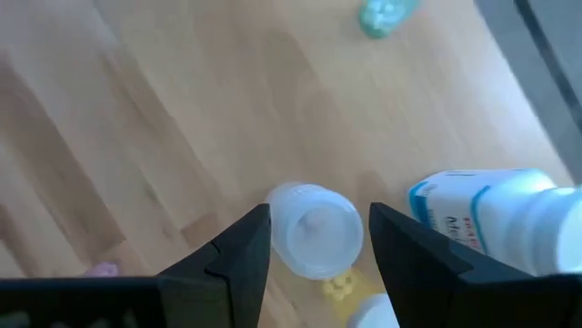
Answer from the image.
The lateral and vertical move bringing the gripper in line with the green bottle at pixel (x=382, y=15) is 37 mm right and 76 mm up.
The straight-line distance between the gripper tips and the blue label at pixel (x=459, y=211) is 65 mm.
Along the gripper's pointing direction, the green bottle at pixel (x=382, y=15) lies ahead of the fingertips by 85 mm.
